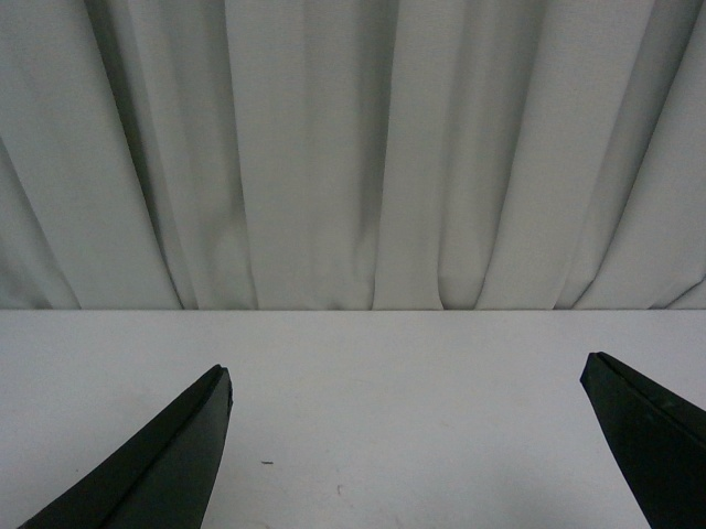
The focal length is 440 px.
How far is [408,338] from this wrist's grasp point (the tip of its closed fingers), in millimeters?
426

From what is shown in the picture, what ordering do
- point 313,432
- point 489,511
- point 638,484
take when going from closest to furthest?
1. point 638,484
2. point 489,511
3. point 313,432

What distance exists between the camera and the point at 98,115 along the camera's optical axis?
0.41m

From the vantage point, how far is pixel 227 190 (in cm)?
46.5

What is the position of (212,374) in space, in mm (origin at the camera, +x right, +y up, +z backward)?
(-30, -22, -93)

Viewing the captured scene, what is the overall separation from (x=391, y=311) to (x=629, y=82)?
1.128 ft

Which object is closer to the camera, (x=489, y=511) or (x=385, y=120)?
(x=489, y=511)

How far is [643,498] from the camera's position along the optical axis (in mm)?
83

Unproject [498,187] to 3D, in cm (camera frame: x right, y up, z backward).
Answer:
(15.1, 8.6, -45.8)

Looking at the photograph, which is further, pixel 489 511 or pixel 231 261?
pixel 231 261

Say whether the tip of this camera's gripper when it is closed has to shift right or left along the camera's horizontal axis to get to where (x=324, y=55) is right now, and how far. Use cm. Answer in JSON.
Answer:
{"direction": "left", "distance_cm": 3.3}

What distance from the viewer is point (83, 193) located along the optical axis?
455mm

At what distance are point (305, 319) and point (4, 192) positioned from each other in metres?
0.35

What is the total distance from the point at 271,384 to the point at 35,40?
0.38 metres

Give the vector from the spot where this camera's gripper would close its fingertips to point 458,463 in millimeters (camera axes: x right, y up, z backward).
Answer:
(83, -145, -276)

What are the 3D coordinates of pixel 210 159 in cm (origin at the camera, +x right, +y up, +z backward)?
(-14.5, 11.2, -44.2)

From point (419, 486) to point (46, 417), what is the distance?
36.2 cm

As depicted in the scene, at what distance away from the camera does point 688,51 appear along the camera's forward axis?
37.3 centimetres

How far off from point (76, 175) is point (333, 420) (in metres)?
0.36

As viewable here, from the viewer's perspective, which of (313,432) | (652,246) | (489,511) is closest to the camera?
(489,511)

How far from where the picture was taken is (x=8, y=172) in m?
0.45

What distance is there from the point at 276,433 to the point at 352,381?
9.6cm

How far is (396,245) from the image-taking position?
0.49 meters

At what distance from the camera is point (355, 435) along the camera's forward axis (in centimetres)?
40.3

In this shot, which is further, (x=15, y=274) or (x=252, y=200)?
(x=15, y=274)

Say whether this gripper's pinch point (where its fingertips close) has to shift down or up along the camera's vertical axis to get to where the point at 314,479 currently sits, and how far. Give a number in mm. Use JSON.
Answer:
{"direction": "down", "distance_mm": 153}

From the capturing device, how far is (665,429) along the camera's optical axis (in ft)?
0.25
